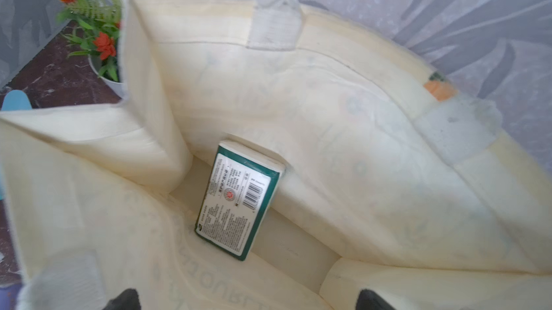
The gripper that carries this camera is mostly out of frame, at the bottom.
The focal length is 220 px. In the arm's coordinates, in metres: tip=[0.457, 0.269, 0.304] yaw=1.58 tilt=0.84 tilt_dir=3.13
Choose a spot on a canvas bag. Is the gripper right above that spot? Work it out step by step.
Canvas bag: pixel (364, 165)
Going straight down, the gripper lands at: (242, 276)
Offset right in the picture ~ 0.112 m
Offset up in the picture ~ 0.096 m
Picture right, in the arm's axes = (cos(yaw), sin(yaw)) = (cos(1.58), sin(1.58)) = (-0.009, 1.000)
Picture up, in the arm's axes = (-sin(yaw), cos(yaw)) = (-1.000, -0.009)
Move = offset right * picture right + offset up * picture up = 0.112 * (-0.009, 1.000) + 0.096 * (-1.000, -0.009) = (-0.097, 0.111) m
Target = tip + move = (0.457, 0.269) + (-0.097, 0.111) = (0.360, 0.380) m
Length of the move = sqrt((-0.097)**2 + 0.111**2) = 0.147 m
Lined up (within 0.02 m)? 0.147 >= 0.02, so no
